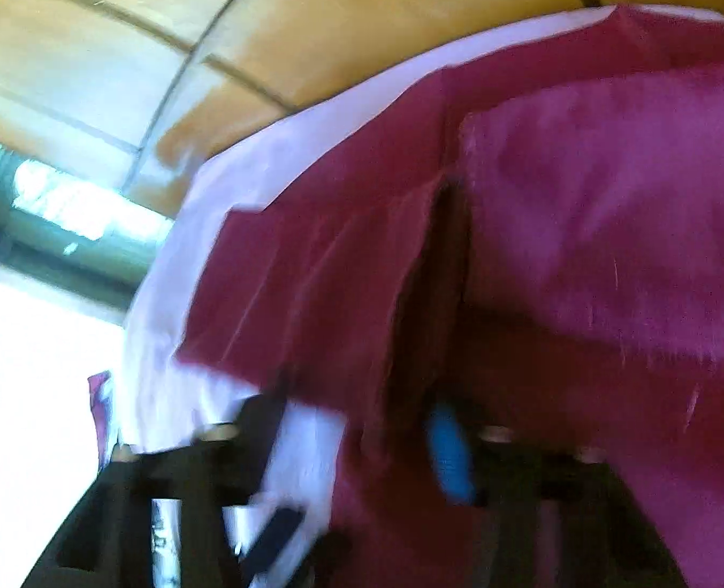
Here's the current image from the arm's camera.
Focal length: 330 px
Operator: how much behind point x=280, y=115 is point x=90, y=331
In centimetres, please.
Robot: 136.4 cm
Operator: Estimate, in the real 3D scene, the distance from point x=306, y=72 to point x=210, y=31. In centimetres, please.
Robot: 12.6 cm
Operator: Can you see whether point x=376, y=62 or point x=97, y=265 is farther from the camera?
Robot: Point x=97, y=265
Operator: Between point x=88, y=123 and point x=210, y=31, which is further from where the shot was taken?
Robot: Point x=88, y=123
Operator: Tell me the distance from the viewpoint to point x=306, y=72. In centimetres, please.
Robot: 31.0 cm
